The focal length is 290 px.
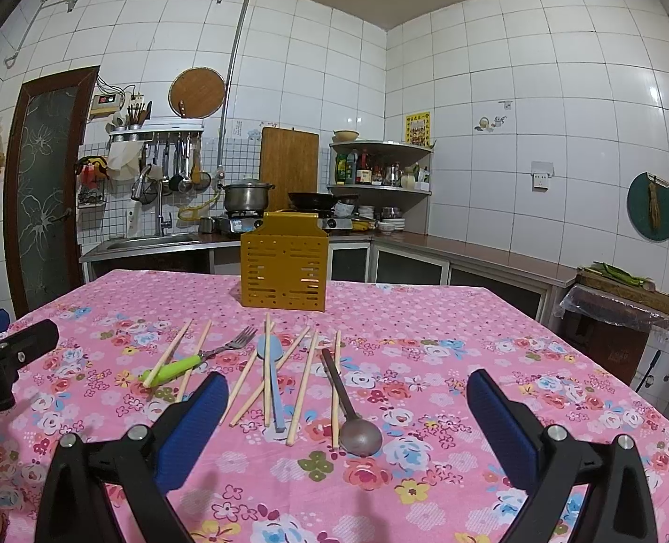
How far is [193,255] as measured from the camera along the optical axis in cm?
123.8

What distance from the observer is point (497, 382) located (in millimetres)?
291

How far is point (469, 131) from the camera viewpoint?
1.618 meters

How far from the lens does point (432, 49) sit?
168.9cm

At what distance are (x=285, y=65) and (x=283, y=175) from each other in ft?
2.823

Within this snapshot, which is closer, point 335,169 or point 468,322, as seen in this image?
point 468,322

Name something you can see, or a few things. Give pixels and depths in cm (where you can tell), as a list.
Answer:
- green-handled fork [195, 360]: 29.5 cm
- light blue spoon [272, 369]: 30.3 cm
- yellow slotted utensil holder [284, 265]: 48.8 cm
- covered side table [627, 303]
- dark metal spoon [361, 438]: 21.2 cm

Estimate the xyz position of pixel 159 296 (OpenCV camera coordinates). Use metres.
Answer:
(-0.349, 0.046, 0.502)

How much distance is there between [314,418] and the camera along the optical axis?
24.0 cm

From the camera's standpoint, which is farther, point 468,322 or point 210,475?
point 468,322

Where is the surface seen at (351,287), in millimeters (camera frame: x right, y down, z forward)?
(38, 36, 646)

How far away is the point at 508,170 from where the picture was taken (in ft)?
4.733

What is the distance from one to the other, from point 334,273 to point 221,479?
1446mm

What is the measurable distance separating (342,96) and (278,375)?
2258mm

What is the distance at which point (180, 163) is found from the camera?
56.14 inches

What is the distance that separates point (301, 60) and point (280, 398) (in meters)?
2.251

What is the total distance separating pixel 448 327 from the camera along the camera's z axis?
1.513 ft

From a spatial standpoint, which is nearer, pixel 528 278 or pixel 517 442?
pixel 517 442
